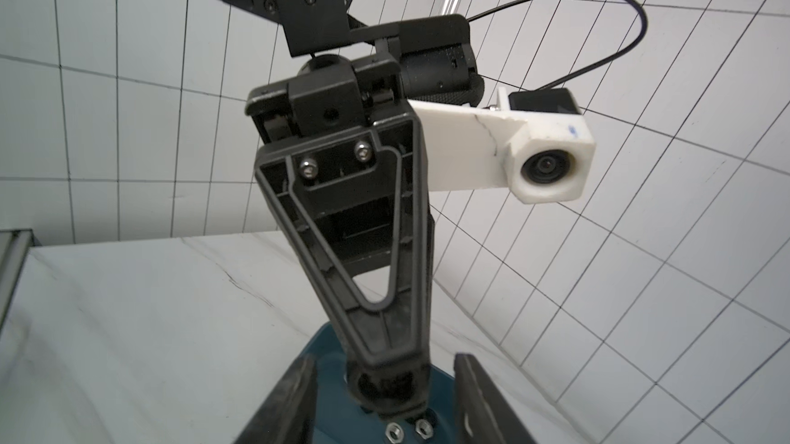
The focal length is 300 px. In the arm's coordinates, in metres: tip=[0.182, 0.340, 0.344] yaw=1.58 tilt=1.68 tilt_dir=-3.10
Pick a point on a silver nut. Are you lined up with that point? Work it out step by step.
Silver nut: pixel (389, 433)
Where the gripper would land, going straight down: (386, 371)
Gap right in the picture ≈ 0.104 m
Gap up in the picture ≈ 0.209 m (measured parallel to the ground, though from here the point appears below the landing spot)
Picture right, in the arm's axes = (cos(yaw), sin(yaw)) = (cos(1.58), sin(1.58)) = (-0.009, 1.000)
Picture up, in the arm's axes = (-sin(yaw), cos(yaw)) = (-1.000, -0.009)
Move = gap right × picture right + gap up × picture up = 0.104 × (-0.009, 1.000) + 0.209 × (-1.000, -0.009) = (-0.210, 0.102) m
New position = tip + move = (0.182, 0.340) + (-0.210, 0.102) = (-0.028, 0.442) m
Distance to move = √((-0.210)² + 0.102²) = 0.233 m
Lined up (within 0.02 m)? 0.233 ≥ 0.02, so no
